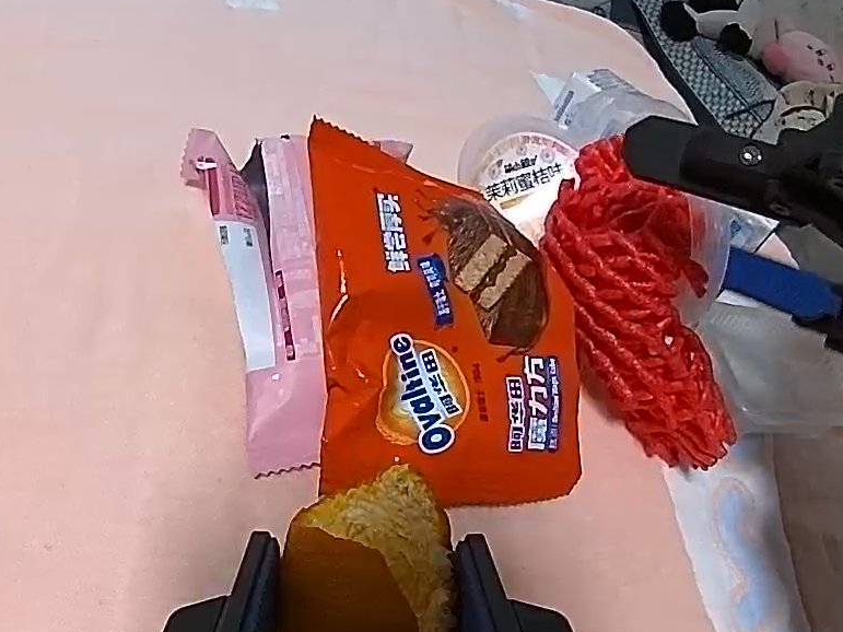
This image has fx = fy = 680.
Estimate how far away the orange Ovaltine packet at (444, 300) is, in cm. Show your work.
Actual span ≈ 9.8 cm
Opposite edges: (440, 180), (452, 505)
Span in pixels = √((452 − 440)² + (505 − 180)²) = 325 px
Distance from the camera = focal length × actual span / span in pixels = 680 × 9.8 / 325 = 20.5 cm
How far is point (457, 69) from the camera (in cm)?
37.0
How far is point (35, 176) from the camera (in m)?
0.233
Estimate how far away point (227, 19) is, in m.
0.345
